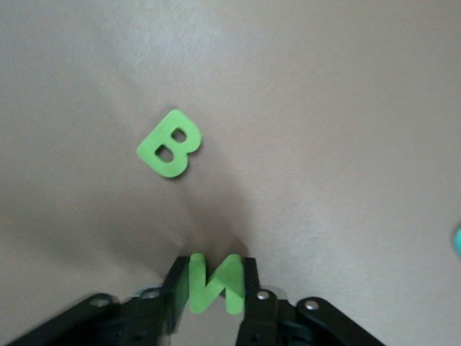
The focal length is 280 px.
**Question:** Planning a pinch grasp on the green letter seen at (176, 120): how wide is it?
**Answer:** Roughly 3.1 cm.

